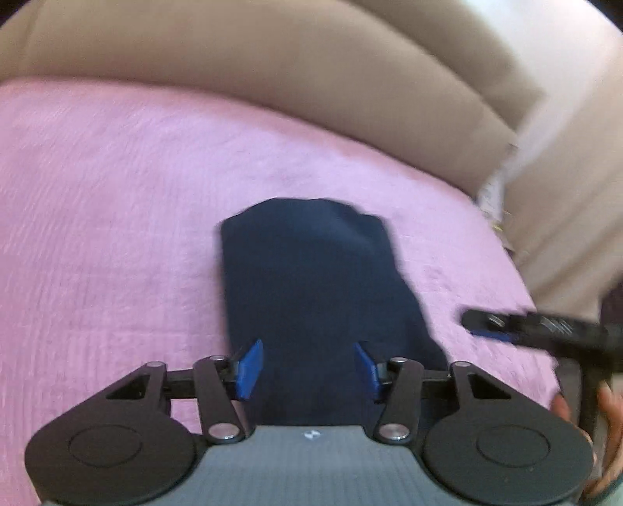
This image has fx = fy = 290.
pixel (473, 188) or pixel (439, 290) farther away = pixel (473, 188)
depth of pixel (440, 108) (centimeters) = 76
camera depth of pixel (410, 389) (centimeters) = 8
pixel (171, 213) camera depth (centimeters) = 34
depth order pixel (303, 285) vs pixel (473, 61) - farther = pixel (473, 61)
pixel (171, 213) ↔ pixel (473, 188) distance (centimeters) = 116
